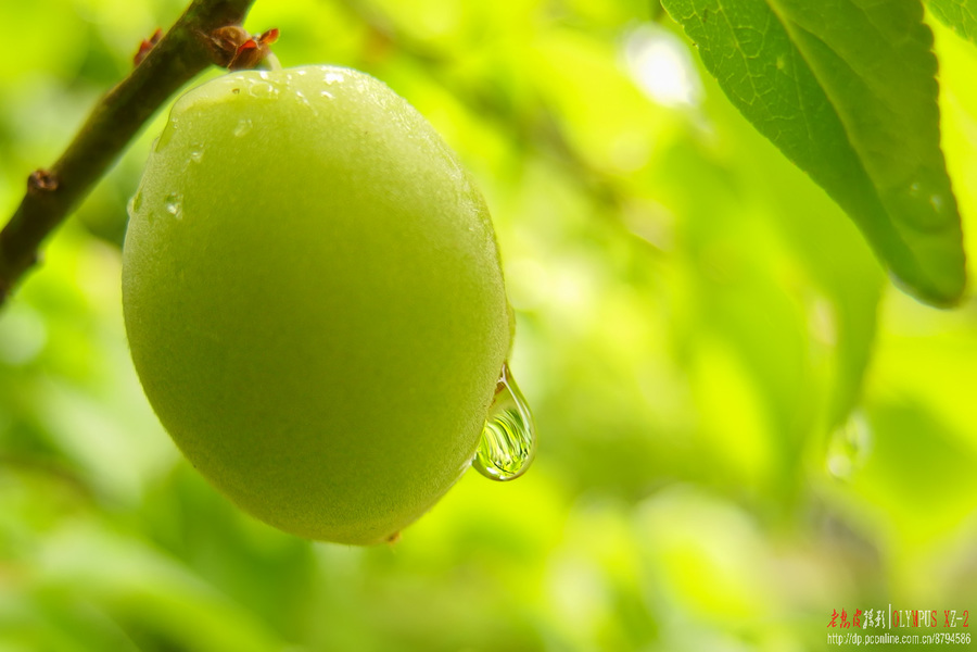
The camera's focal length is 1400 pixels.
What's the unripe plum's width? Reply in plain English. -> Close to 0.029 m.
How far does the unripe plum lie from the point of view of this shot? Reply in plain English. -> 0.082 m from the camera.
